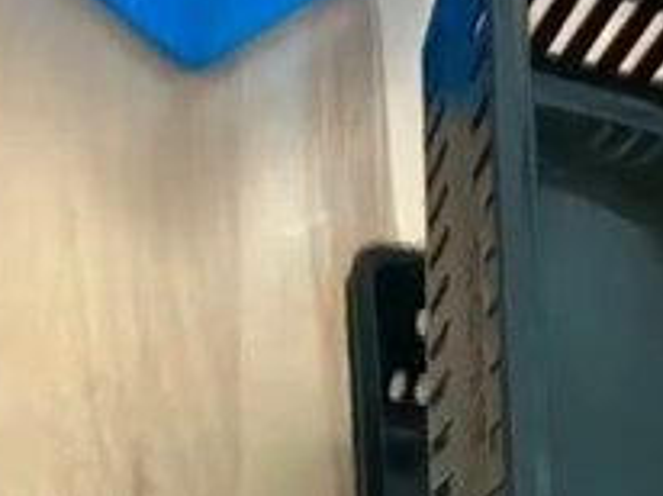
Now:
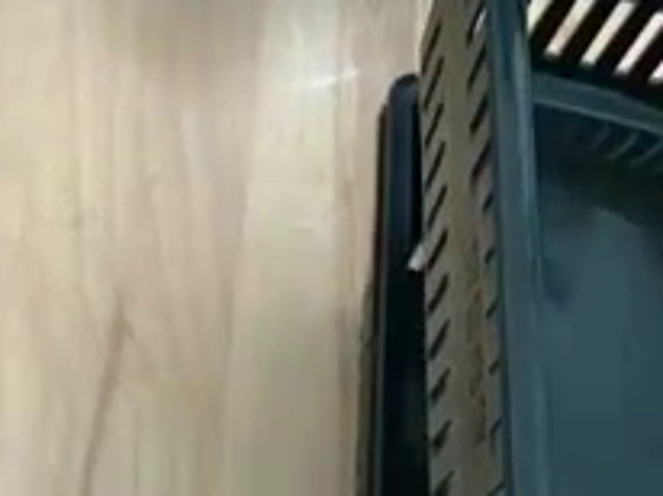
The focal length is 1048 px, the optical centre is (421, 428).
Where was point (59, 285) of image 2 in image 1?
[82, 451]
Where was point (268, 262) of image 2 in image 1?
[264, 404]
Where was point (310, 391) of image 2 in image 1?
out of view
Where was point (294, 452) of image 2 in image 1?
out of view
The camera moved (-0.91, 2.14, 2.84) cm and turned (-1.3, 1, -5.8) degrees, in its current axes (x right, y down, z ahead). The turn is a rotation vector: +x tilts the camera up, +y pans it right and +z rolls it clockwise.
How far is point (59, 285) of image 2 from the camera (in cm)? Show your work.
Same point in image 1: (82, 451)
Lens distortion: small
With the camera's turn undone = (82, 451) rotated by (1.3, -1, 5.8) degrees = (62, 392)
Disparity in y = 392 - 285 = 107 px
Pixels from centre = 392 - 428 = -36 px
Depth = (focal length × move down - pixels from centre × move ahead) / disparity = (1048 × 2.14 - (-36) × 2.84) / 107 = (2242.72 - (-102.24)) / 107 = 2344.96 / 107 = 21.9 cm
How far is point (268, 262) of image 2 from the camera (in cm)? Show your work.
Same point in image 1: (264, 404)
Lens distortion: small
With the camera's turn undone = (264, 404) rotated by (1.3, -1, 5.8) degrees = (250, 363)
Disparity in y = 363 - 262 = 101 px
Pixels from centre = 363 - 428 = -65 px
Depth = (focal length × move down - pixels from centre × move ahead) / disparity = (1048 × 2.14 - (-65) × 2.84) / 101 = (2242.72 - (-184.6)) / 101 = 2427.32 / 101 = 24.0 cm
